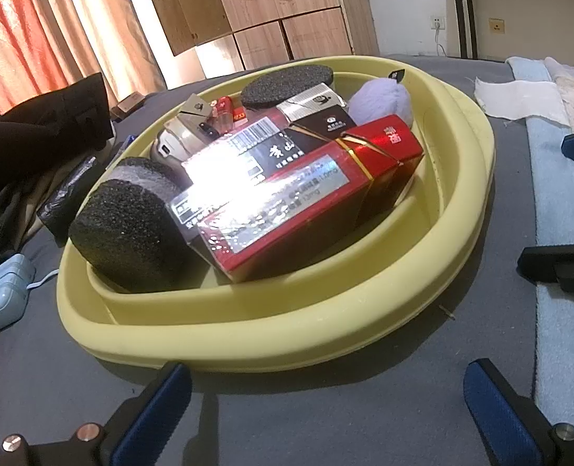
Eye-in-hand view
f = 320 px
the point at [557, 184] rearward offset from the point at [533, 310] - 1.2 inches.
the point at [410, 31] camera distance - 63.7 inches.
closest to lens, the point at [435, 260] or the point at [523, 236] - The point at [435, 260].
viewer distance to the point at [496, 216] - 5.0 inches.
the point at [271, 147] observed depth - 4.8 inches.
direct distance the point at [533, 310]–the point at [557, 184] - 3.2 inches.
